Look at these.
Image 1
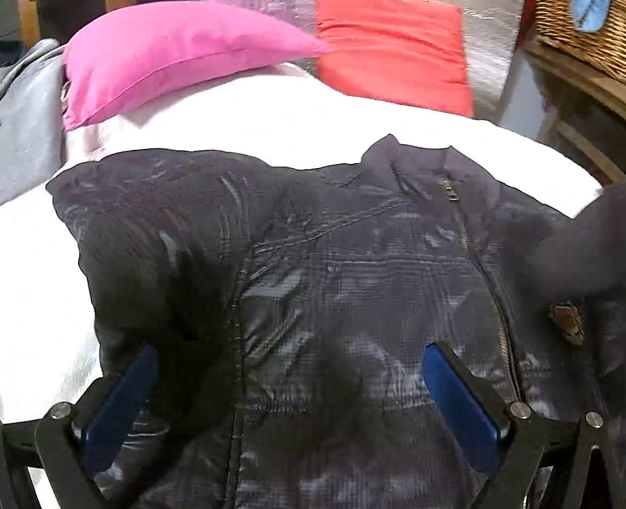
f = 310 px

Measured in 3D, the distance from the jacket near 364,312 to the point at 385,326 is 2 centimeters.
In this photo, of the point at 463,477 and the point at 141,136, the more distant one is the point at 141,136.
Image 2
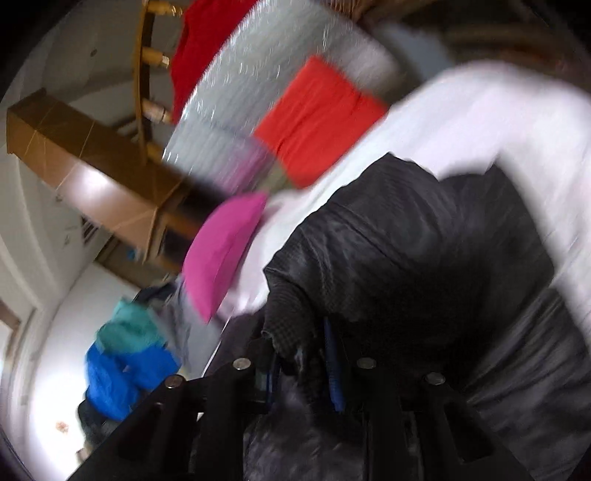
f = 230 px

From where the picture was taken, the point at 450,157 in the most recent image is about 25 centimeters away.
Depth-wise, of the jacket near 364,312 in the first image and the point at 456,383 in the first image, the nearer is the point at 456,383 in the first image.
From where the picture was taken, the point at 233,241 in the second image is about 60 centimeters away.
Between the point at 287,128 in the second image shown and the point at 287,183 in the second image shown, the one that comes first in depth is the point at 287,128 in the second image shown.
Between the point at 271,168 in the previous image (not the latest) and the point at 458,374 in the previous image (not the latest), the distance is 28 centimeters.
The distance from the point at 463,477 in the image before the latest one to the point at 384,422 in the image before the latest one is 7 centimeters.
